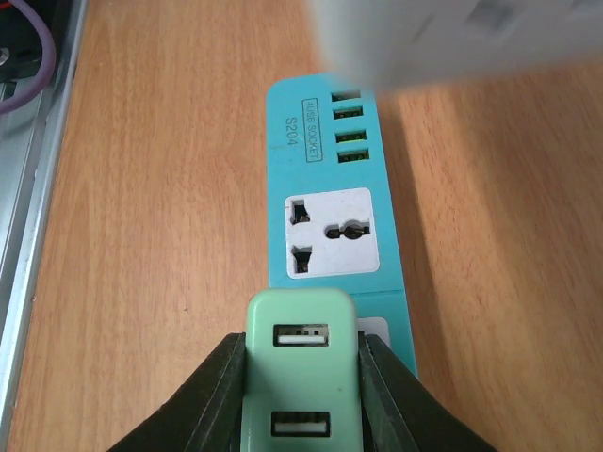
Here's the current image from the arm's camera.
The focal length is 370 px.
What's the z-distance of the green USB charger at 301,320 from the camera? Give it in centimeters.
8.3 centimeters
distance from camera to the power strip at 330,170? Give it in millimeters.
150 millimeters
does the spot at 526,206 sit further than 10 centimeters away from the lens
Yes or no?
yes
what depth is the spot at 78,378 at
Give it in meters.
0.167 meters
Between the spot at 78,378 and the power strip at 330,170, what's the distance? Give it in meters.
0.147 meters
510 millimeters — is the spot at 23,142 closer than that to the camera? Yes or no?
yes
